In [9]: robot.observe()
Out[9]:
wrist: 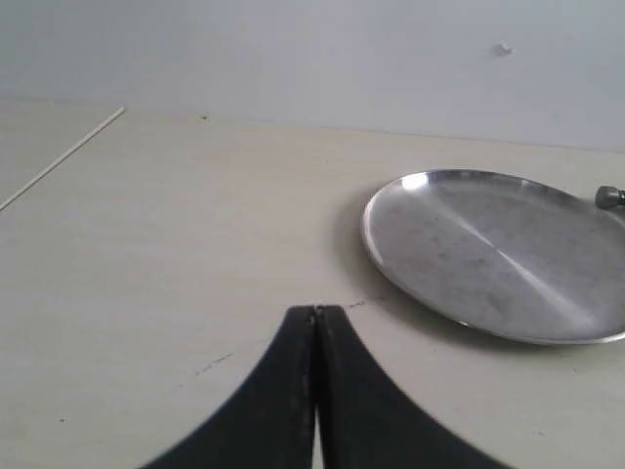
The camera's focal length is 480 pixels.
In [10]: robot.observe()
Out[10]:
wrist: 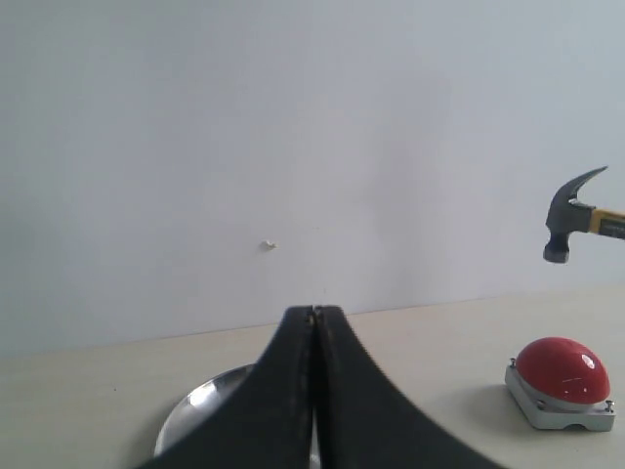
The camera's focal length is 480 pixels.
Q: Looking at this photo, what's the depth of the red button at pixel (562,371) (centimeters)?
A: 50.0
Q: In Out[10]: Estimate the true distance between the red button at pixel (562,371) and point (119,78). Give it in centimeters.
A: 59.4
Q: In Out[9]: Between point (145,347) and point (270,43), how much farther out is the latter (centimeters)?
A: 31.1
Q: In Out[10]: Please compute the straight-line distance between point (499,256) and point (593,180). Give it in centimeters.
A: 20.9
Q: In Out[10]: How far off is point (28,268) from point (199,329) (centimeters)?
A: 23.4
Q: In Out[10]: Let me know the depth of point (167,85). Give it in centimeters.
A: 60.2
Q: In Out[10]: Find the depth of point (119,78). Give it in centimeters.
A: 58.5
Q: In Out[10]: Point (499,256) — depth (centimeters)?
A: 81.4
